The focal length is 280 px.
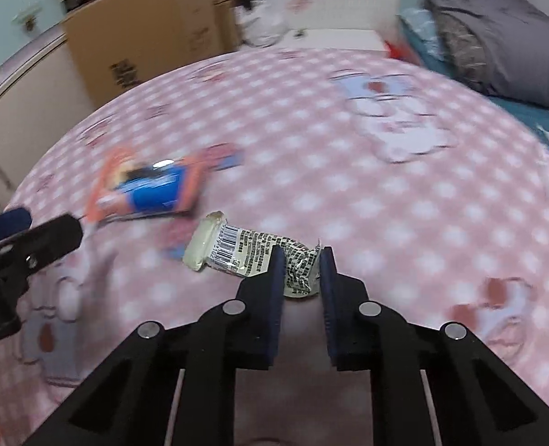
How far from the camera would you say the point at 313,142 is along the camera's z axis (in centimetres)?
18.4

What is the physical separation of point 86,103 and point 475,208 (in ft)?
3.729

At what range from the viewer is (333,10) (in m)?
1.015

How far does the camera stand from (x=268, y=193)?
0.164 meters

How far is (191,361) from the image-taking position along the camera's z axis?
0.205 ft

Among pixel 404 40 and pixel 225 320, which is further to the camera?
pixel 404 40

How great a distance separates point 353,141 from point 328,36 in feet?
3.824

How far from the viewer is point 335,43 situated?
975 mm

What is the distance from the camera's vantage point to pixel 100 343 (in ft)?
0.401

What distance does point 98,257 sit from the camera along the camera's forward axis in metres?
0.154

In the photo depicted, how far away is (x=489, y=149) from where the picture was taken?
15.7cm

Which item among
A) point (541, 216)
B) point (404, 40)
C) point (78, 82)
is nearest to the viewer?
point (541, 216)

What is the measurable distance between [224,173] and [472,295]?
0.162m

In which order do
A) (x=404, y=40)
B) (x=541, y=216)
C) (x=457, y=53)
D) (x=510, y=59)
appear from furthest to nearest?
(x=404, y=40)
(x=457, y=53)
(x=510, y=59)
(x=541, y=216)

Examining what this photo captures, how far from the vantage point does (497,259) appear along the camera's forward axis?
115mm

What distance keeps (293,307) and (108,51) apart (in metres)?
0.916

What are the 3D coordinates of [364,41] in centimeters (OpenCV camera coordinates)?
(37.6, -76.9, 96.8)

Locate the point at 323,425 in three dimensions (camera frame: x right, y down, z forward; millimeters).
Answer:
(17, 85, 92)

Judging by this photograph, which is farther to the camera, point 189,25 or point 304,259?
point 189,25

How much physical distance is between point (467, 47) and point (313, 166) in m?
0.822

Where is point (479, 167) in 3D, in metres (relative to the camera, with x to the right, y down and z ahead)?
(0.138, -0.033, 0.150)

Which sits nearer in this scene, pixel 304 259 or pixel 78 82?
pixel 304 259

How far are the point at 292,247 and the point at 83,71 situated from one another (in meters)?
1.016
